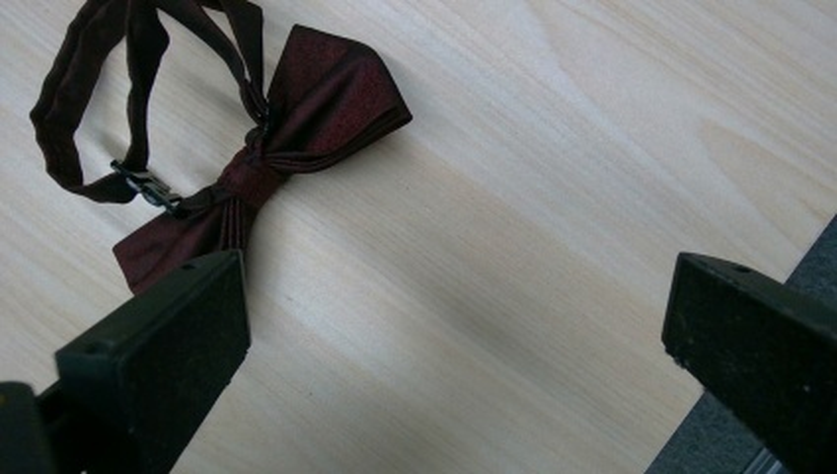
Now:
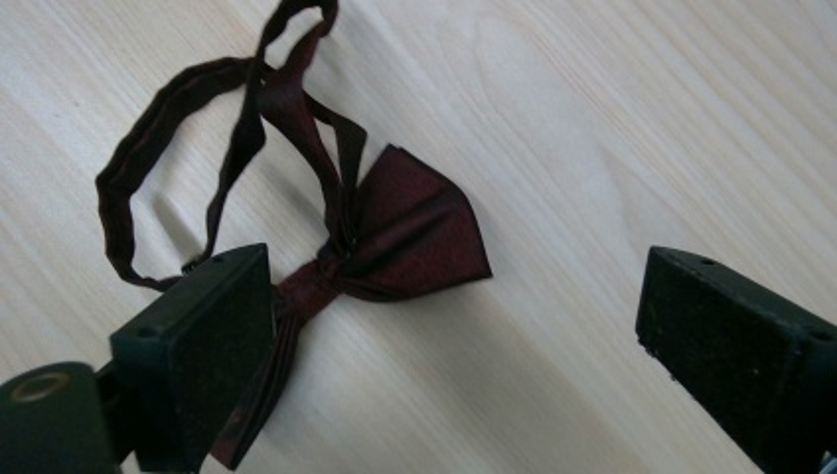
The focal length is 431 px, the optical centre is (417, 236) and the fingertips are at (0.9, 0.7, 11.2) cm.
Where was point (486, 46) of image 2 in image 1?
out of view
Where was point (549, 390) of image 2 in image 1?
[510, 231]
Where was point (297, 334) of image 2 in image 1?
[248, 222]
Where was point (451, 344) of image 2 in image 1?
[401, 207]
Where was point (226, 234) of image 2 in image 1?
[169, 152]
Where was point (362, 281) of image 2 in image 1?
[290, 152]
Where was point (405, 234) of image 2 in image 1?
[321, 99]
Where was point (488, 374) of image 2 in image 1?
[444, 228]
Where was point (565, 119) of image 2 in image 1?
out of view
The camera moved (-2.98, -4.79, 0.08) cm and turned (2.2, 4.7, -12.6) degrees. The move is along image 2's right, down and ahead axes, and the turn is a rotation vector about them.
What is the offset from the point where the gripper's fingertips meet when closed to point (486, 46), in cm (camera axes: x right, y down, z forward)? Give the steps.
In image 1: out of view, so can't triangulate
Depth by eye ≈ 16.5 cm
Right of the camera = (x − centre x) × depth ÷ focal length = (486 − 417) × 16.5 ÷ 431 = 2.6 cm
Down from the camera = (y − centre y) × depth ÷ focal length = (46 − 236) × 16.5 ÷ 431 = -7.3 cm
From the fingertips = (right, down, depth) − fingertips = (2.6, -7.3, 16.5) − (0.9, 0.7, 11.2) = (1.7, -8.0, 5.3) cm
Between the fingers? no
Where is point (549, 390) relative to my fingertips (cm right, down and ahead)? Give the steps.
In image 1: (510, 231)
Lens distortion: small
With the camera's turn undone = (510, 231) rotated by (-2.2, -4.7, 12.6) degrees = (471, 264)
Shift in y = 264 − 390 = -126 px
Pixels from centre = 264 − 236 = 28 px
Depth = (focal length × move down − pixels from centre × move ahead) ÷ shift = (431 × (-4.79) − 28 × 0.08) ÷ (-126) = (-2064.49 − 2.24) ÷ (-126) = -2066.73 ÷ (-126) = 16.4 cm
Right of the camera = (x − centre x) × depth ÷ focal length = (549 − 417) × 16.4 ÷ 431 = 5.0 cm
Down from the camera = (y − centre y) × depth ÷ focal length = (390 − 236) × 16.4 ÷ 431 = 5.9 cm
From the fingertips = (right, down, depth) − fingertips = (5.0, 5.9, 16.4) − (0.9, 0.7, 11.2) = (4.1, 5.2, 5.2) cm
Between the fingers? no
